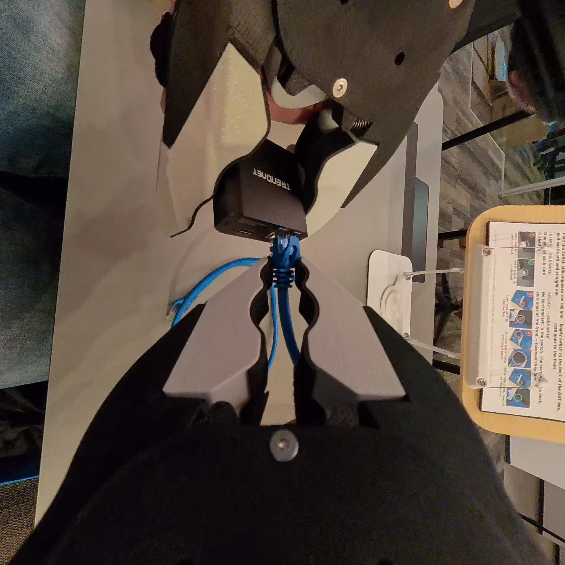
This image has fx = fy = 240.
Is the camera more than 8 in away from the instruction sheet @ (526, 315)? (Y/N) Y
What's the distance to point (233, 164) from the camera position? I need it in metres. about 0.112 m
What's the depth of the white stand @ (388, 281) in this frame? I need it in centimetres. about 51.1 cm
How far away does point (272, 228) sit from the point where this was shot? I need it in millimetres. about 122 mm
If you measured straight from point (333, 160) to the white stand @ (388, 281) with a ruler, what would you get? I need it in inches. about 17.6 in
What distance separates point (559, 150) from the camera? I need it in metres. about 4.244 m
